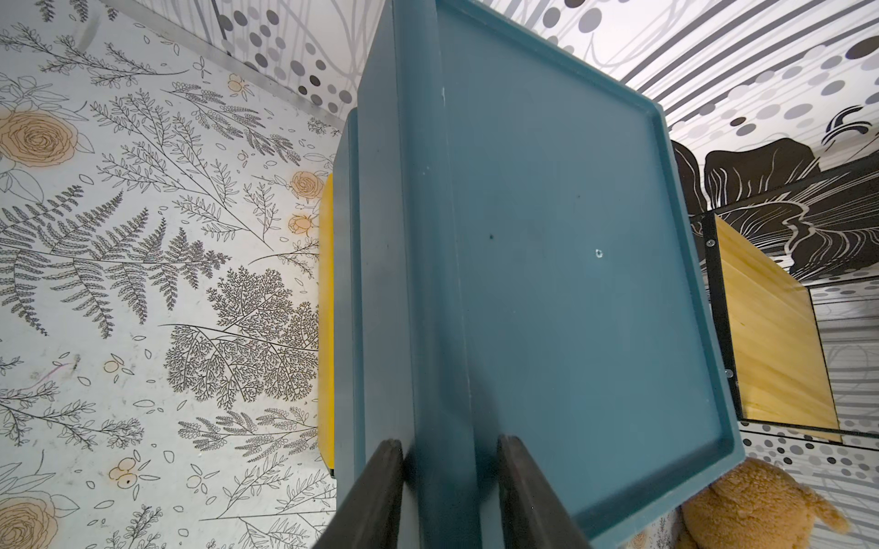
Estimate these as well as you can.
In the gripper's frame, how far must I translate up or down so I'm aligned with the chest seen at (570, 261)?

The TCP, moving up or down in gripper coordinates to center on the chest seen at (570, 261), needs to go 1.2 in up.

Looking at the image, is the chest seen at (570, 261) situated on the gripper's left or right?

Compared with the jaws, the chest seen at (570, 261) is off to the right.

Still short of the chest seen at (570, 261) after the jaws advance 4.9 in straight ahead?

nope

